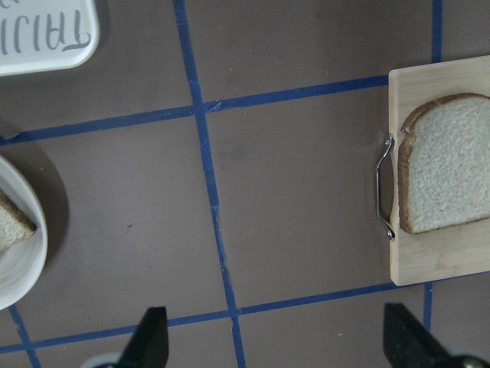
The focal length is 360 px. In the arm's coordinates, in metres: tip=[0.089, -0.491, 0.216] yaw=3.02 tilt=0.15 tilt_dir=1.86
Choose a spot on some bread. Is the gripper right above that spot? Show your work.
Bread: at (445, 147)
Where the gripper would land: (244, 187)
Offset right in the picture ≈ 0.196 m
Offset up in the picture ≈ 0.040 m
Picture right, in the arm's axes = (cos(yaw), sin(yaw)) = (cos(3.02), sin(3.02)) = (-0.993, 0.121)
Picture up, in the arm's axes = (-sin(yaw), cos(yaw)) = (-0.121, -0.993)
Move = offset right × picture right + offset up × picture up = 0.196 × (-0.993, 0.121) + 0.040 × (-0.121, -0.993) = (-0.199, -0.016) m
Goal = tip + move = (0.089, -0.491) + (-0.199, -0.016) = (-0.110, -0.507) m
Length of the move = √((-0.199)² + (-0.016)²) = 0.200 m
Lined up (within 0.02 m)? 0.200 ≥ 0.02, so no
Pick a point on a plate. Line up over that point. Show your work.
Plate: at (23, 261)
Where the gripper would land: (244, 187)
Offset right in the picture ≈ -0.234 m
Offset up in the picture ≈ -0.070 m
Picture right, in the arm's axes = (cos(yaw), sin(yaw)) = (cos(3.02), sin(3.02)) = (-0.993, 0.121)
Picture up, in the arm's axes = (-sin(yaw), cos(yaw)) = (-0.121, -0.993)
Move = offset right × picture right + offset up × picture up = -0.234 × (-0.993, 0.121) + (-0.070) × (-0.121, -0.993) = (0.241, 0.041) m
Goal = tip + move = (0.089, -0.491) + (0.241, 0.041) = (0.330, -0.450) m
Length of the move = √(0.241² + 0.041²) = 0.244 m
Already lined up (within 0.02 m)? 0.244 ≥ 0.02, so no
